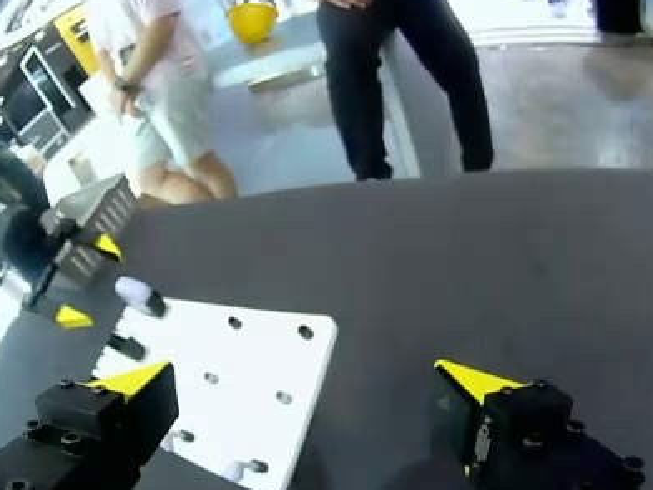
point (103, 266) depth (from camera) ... 52.6 centimetres
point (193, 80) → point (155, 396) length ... 122.0 centimetres
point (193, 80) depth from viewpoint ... 105.8 centimetres
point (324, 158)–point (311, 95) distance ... 90.5 centimetres
